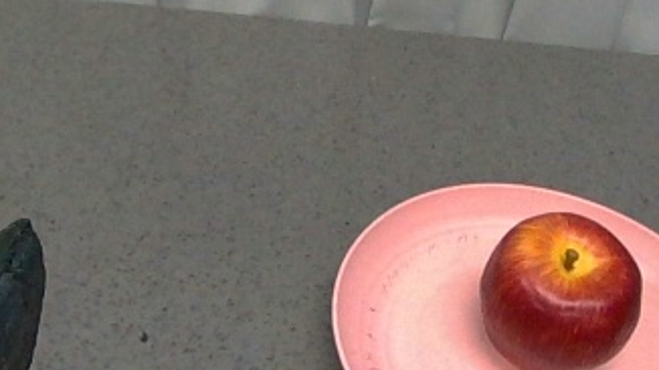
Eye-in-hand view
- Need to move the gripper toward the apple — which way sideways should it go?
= right
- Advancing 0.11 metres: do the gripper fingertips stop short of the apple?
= Yes
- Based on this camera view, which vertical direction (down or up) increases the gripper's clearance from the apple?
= up
